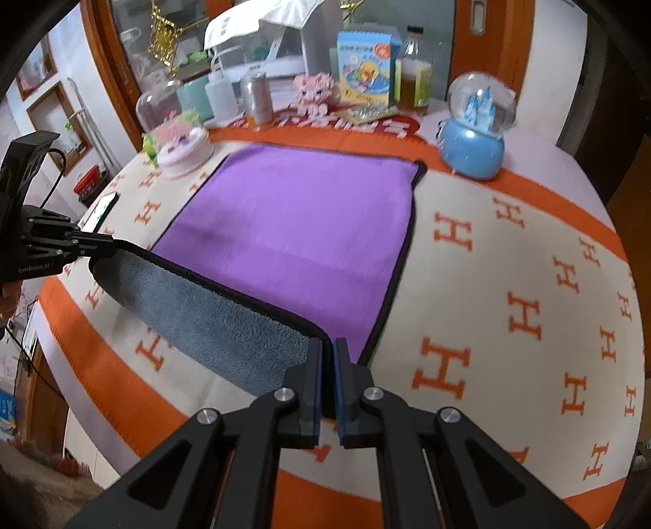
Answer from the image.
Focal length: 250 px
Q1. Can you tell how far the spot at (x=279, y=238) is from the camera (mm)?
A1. Measured from the camera, the spot at (x=279, y=238) is 251 millimetres away.

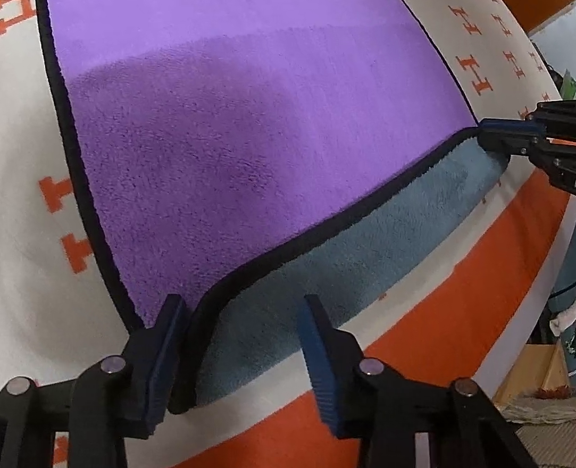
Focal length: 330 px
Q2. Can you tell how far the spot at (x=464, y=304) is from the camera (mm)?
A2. Measured from the camera, the spot at (x=464, y=304) is 198 millimetres away.

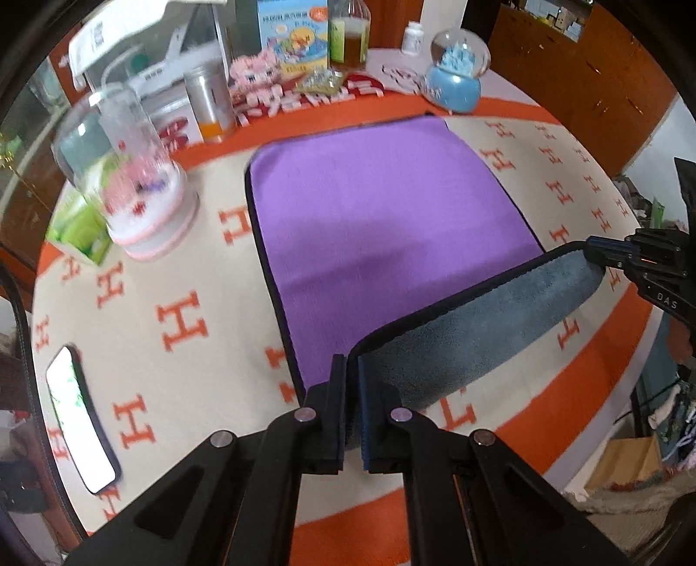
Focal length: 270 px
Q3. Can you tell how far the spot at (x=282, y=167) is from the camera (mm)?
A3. Measured from the camera, the spot at (x=282, y=167) is 260 millimetres away.

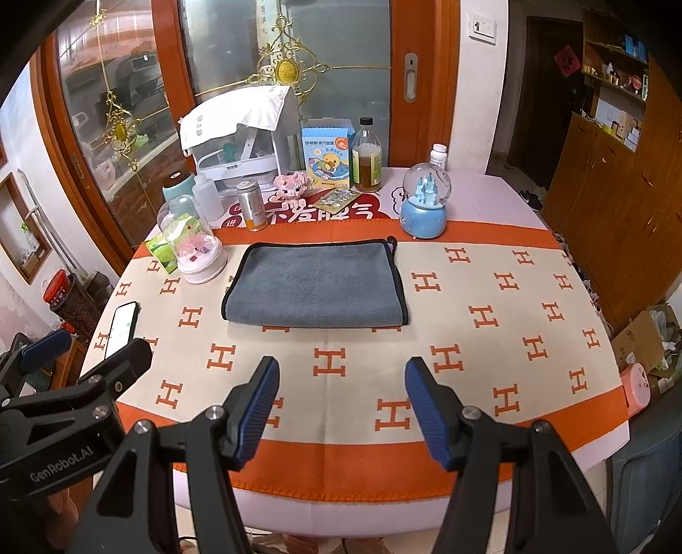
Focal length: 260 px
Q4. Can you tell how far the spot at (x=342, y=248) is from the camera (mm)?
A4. Measured from the camera, the spot at (x=342, y=248) is 497 millimetres away.

